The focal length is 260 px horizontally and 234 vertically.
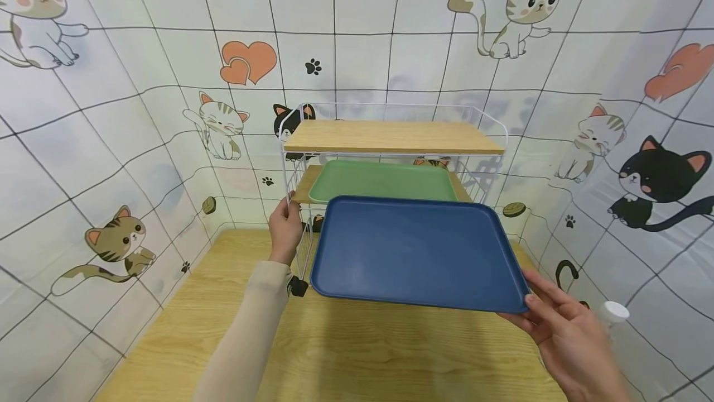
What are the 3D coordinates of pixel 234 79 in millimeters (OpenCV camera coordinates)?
(-256, -294, 572)

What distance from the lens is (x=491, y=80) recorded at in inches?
23.15

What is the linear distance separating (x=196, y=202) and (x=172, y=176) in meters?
0.12

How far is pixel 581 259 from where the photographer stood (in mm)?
582

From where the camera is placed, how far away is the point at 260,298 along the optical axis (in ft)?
1.35

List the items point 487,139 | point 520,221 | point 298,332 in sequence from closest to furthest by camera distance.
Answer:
point 487,139 → point 298,332 → point 520,221

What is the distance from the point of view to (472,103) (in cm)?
61.7

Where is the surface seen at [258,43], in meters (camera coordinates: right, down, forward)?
(-0.190, -0.355, 0.536)

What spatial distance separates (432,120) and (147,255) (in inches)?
28.60

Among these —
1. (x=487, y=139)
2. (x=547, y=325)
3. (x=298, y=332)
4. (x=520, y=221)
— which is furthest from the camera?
(x=520, y=221)

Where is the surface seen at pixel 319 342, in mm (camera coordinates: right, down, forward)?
(-73, 342, 580)

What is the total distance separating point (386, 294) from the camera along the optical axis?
36.7 centimetres

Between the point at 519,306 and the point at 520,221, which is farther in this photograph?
the point at 520,221

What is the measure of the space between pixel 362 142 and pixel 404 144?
0.248 ft

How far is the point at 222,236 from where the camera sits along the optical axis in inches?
33.91

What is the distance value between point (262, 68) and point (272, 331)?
56.1 centimetres

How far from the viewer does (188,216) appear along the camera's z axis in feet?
2.30

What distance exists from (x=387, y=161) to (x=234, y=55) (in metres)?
0.43

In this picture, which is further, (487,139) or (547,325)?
(487,139)

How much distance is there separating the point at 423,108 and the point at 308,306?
597mm

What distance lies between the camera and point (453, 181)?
2.005 ft

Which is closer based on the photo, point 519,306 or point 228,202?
point 519,306

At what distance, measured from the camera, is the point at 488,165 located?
0.73 m
